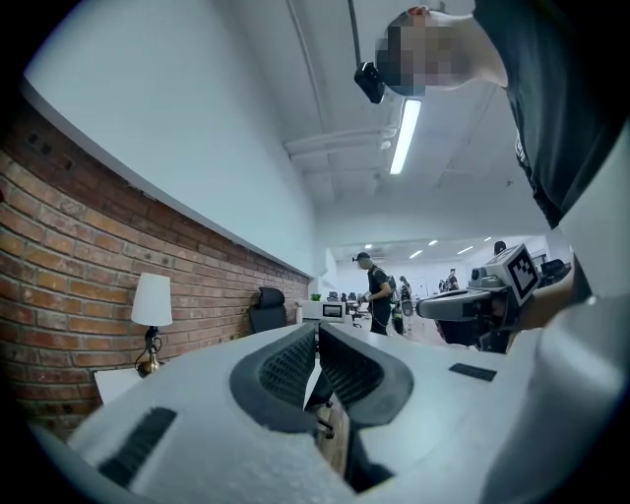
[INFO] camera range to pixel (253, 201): 100 cm
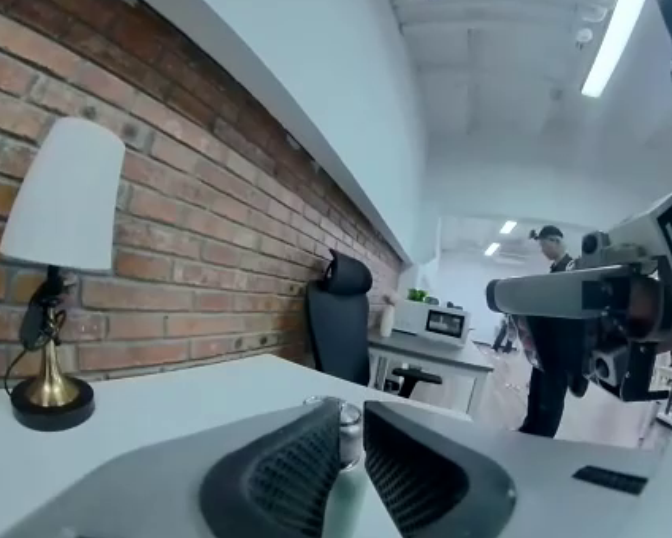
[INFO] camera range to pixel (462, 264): 428 cm
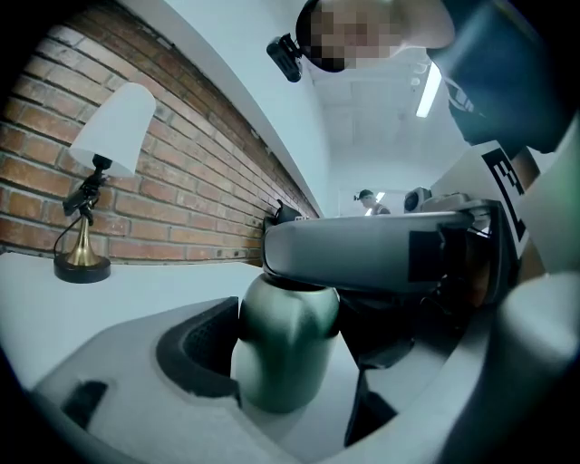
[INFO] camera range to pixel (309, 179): 125 cm
